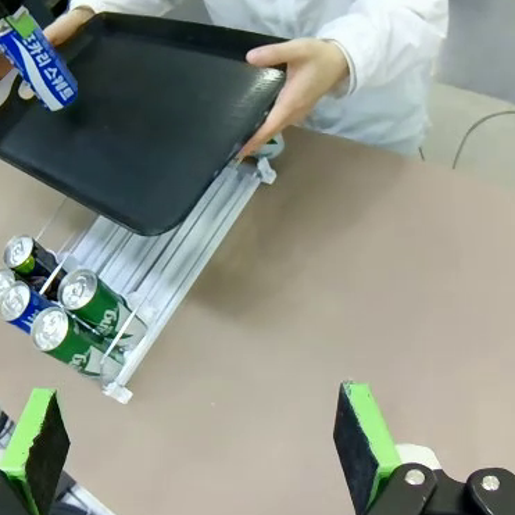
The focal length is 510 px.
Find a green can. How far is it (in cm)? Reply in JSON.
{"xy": [86, 294], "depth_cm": 54.2}
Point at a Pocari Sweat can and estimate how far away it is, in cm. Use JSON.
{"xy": [21, 38], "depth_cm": 50.8}
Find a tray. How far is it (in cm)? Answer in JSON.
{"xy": [172, 100], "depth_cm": 59.1}
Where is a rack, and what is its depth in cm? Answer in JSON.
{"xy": [150, 269], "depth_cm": 69.9}
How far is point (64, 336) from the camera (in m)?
0.52
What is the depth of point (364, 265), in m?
0.60
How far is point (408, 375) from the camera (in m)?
0.51
